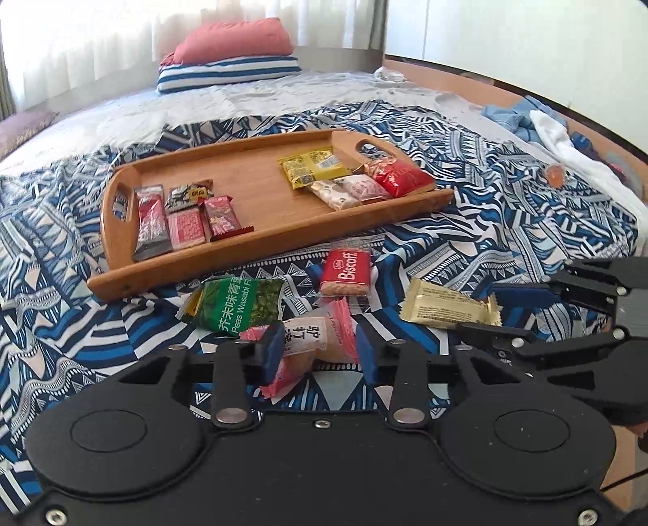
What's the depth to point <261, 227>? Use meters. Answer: 0.278 meters
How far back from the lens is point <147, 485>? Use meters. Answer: 0.034 meters
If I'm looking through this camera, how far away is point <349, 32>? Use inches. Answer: 56.9 inches
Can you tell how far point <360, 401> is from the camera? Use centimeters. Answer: 15.4 centimeters
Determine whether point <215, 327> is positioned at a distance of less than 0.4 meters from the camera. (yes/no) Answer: yes
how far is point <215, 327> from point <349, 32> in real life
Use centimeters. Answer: 188.3 centimeters
